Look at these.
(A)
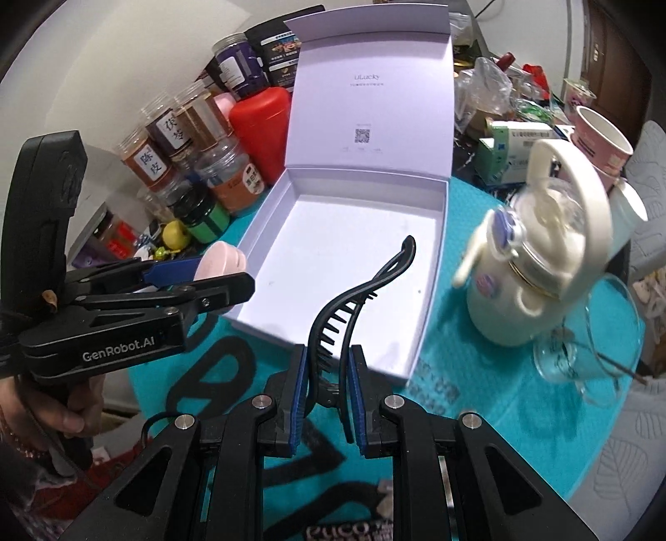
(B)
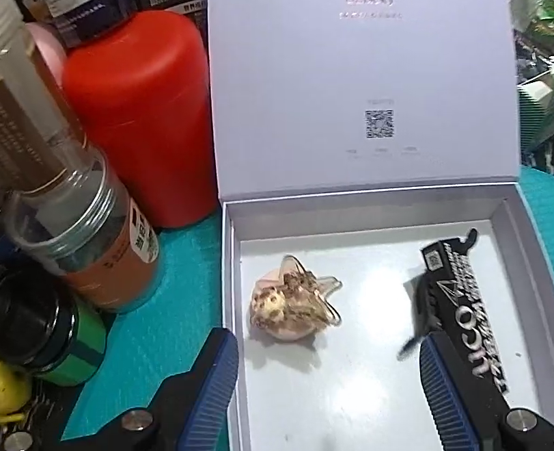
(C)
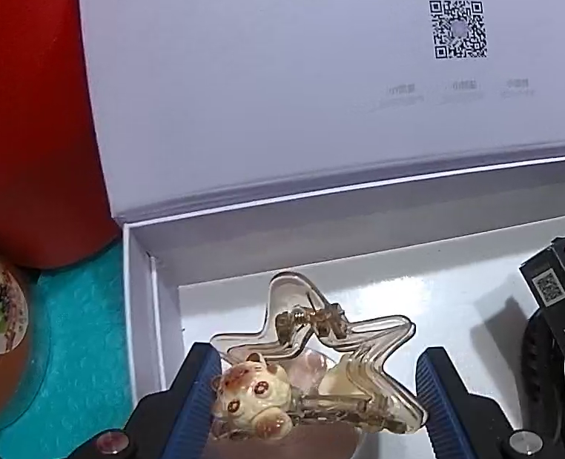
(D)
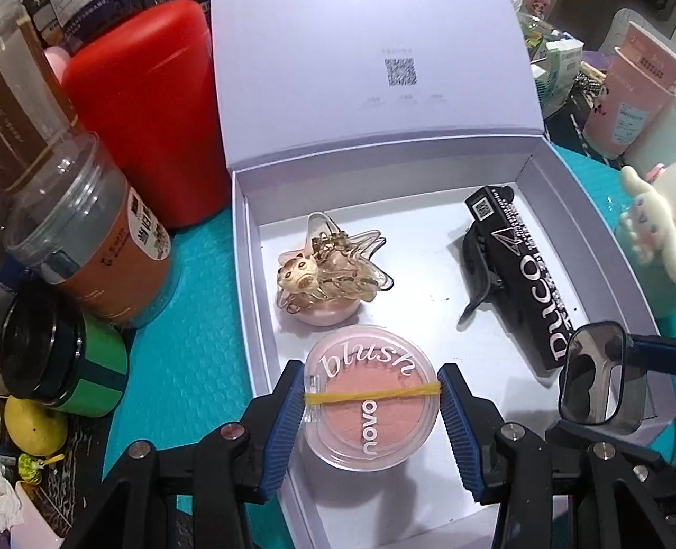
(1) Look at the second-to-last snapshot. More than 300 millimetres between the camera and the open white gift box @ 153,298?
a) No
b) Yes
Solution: a) No
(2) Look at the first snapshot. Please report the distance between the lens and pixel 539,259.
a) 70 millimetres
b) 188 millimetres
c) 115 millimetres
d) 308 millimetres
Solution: c) 115 millimetres
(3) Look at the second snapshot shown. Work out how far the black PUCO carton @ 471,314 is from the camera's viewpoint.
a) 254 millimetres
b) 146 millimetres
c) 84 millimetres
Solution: a) 254 millimetres
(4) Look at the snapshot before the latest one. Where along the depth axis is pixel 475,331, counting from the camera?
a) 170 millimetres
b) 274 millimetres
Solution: a) 170 millimetres
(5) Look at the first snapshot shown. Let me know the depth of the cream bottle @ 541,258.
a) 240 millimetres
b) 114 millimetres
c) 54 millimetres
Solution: b) 114 millimetres
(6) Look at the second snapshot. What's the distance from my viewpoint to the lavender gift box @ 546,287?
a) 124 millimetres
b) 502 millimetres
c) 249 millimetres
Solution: c) 249 millimetres
